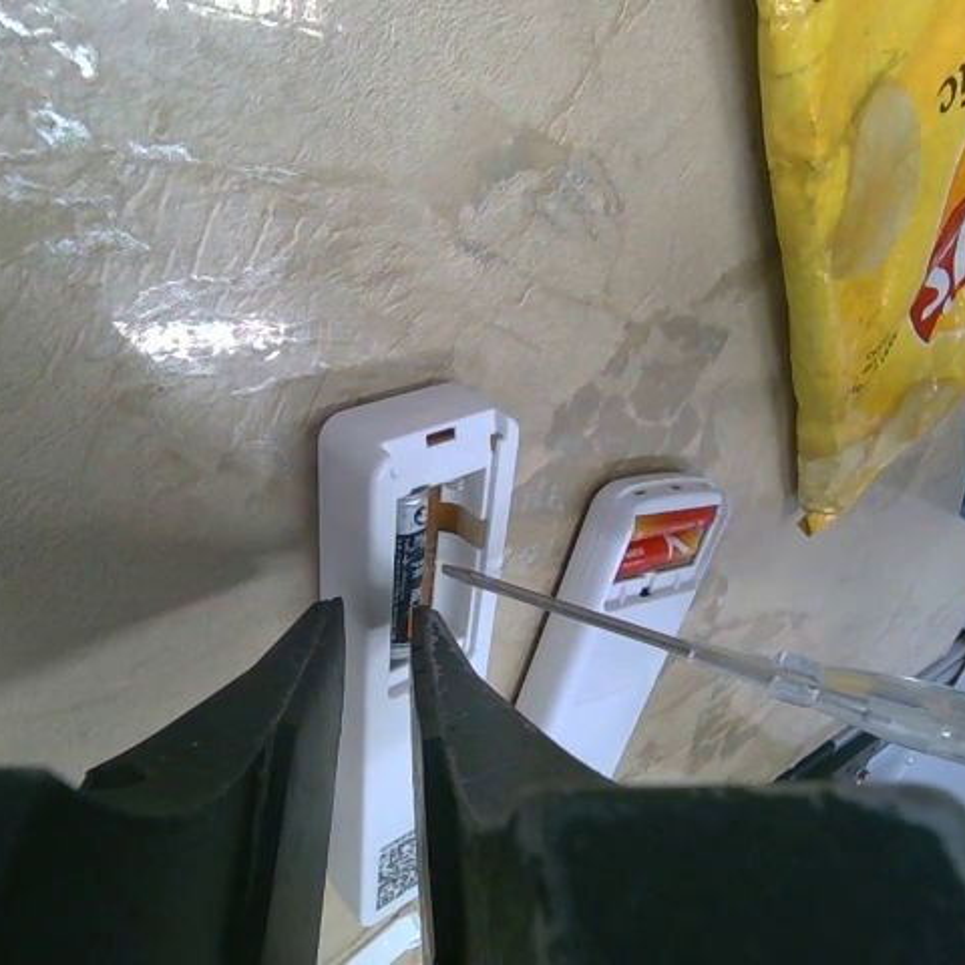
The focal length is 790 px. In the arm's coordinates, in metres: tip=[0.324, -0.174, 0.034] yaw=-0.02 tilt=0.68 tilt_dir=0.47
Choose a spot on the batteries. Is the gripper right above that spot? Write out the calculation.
Batteries: pixel (411, 573)
Spot straight below the gripper: (369, 612)
Offset right in the picture ≈ 0.011 m
Offset up in the picture ≈ 0.003 m
Picture right, in the arm's axes = (cos(yaw), sin(yaw)) = (cos(-0.02), sin(-0.02)) = (1.000, -0.020)
Picture up, in the arm's axes = (-sin(yaw), cos(yaw)) = (0.020, 1.000)
Move = offset right × picture right + offset up × picture up = 0.011 × (1.000, -0.020) + 0.003 × (0.020, 1.000) = (0.011, 0.003) m
New position = tip + move = (0.324, -0.174) + (0.011, 0.003) = (0.335, -0.171) m
Length of the move = √(0.011² + 0.003²) = 0.011 m
Lined up (within 0.02 m)? 0.011 < 0.02, so yes
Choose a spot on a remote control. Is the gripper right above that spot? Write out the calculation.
Remote control: pixel (366, 764)
Spot straight below the gripper: (369, 612)
Offset right in the picture ≈ -0.003 m
Offset up in the picture ≈ -0.039 m
Picture right, in the arm's axes = (cos(yaw), sin(yaw)) = (cos(-0.02), sin(-0.02)) = (1.000, -0.020)
Picture up, in the arm's axes = (-sin(yaw), cos(yaw)) = (0.020, 1.000)
Move = offset right × picture right + offset up × picture up = -0.003 × (1.000, -0.020) + (-0.039) × (0.020, 1.000) = (-0.004, -0.039) m
New position = tip + move = (0.324, -0.174) + (-0.004, -0.039) = (0.320, -0.213) m
Length of the move = √((-0.004)² + (-0.039)²) = 0.039 m
Lined up (within 0.02 m)? 0.039 ≥ 0.02, so no
